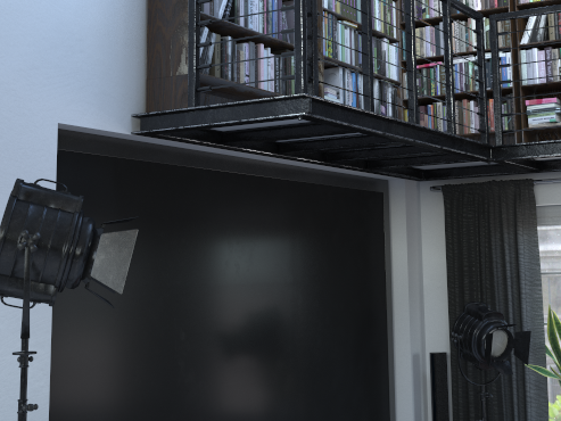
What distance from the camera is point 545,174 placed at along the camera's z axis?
6.90 m

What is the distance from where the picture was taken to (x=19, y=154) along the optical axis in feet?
13.7

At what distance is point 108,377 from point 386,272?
283 cm

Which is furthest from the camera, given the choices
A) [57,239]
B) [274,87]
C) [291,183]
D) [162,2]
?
[291,183]

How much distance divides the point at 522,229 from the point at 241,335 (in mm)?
2287

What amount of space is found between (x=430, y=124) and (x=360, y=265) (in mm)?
1145

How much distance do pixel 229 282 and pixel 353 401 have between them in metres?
1.56

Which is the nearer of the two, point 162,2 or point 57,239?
point 57,239

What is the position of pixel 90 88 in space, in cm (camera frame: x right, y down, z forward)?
(-84, -55, 454)

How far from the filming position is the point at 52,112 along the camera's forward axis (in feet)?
14.3

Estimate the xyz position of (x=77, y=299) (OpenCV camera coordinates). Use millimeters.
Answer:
(-886, 384, 4607)

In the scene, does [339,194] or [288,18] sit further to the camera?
[339,194]

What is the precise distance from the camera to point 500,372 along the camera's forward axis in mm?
6454

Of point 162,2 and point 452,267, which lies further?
point 452,267

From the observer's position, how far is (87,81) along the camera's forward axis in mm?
4521

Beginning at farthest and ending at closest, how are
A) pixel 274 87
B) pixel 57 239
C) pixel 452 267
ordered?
pixel 452 267 → pixel 274 87 → pixel 57 239

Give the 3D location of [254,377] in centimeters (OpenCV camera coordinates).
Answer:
(-14, 91, 573)

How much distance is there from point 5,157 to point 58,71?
0.48 meters

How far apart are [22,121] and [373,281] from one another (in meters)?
3.36

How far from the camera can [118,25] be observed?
4707 millimetres

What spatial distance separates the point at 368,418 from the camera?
6808 millimetres

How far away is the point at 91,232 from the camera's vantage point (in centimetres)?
337

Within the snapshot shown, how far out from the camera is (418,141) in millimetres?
5189
